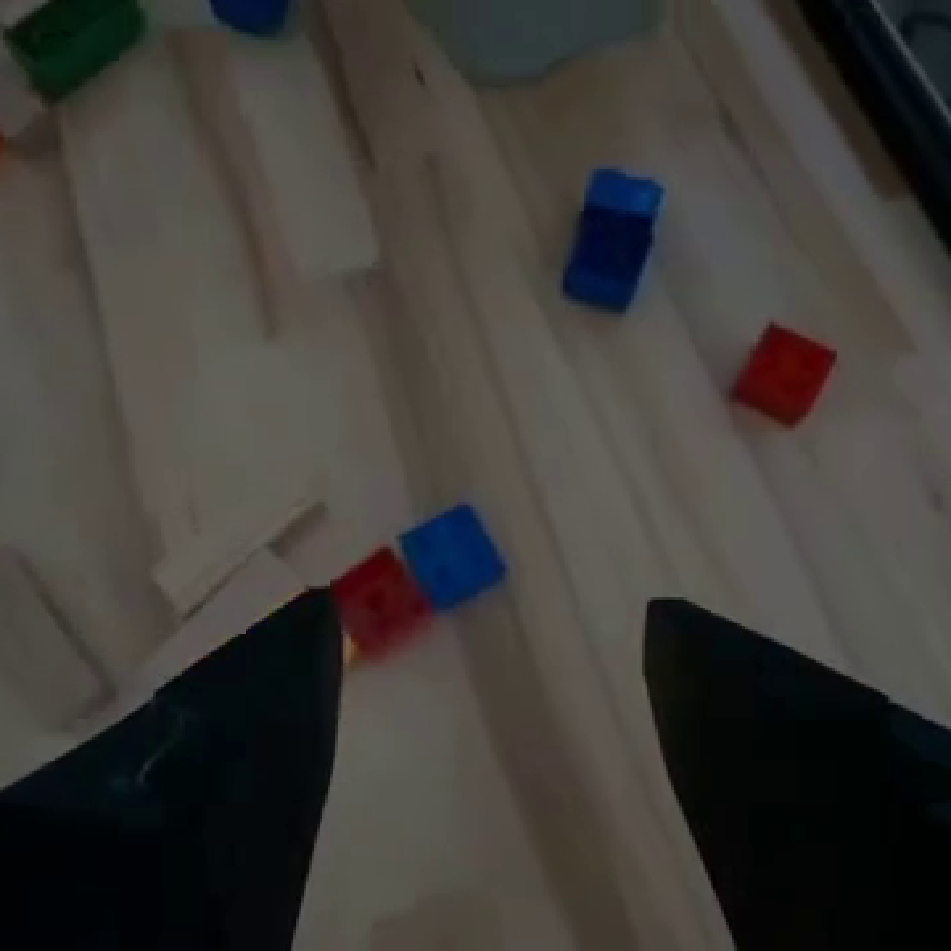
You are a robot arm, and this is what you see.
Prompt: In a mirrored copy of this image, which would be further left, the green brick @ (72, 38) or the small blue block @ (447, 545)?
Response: the small blue block

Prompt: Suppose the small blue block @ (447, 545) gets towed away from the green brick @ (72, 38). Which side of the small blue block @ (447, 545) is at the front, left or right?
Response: right

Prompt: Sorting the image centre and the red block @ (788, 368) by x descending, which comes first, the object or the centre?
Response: the object

